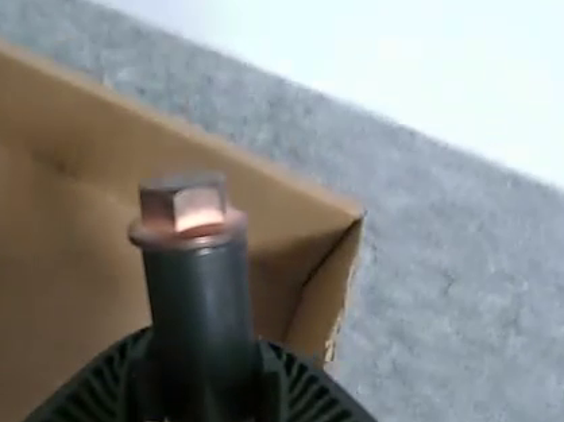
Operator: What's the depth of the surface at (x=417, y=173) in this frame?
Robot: 26.8cm
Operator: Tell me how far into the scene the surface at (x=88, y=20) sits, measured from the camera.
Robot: 26.2cm
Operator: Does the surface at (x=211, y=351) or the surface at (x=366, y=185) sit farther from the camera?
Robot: The surface at (x=366, y=185)
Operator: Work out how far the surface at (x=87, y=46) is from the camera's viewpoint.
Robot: 25.4cm
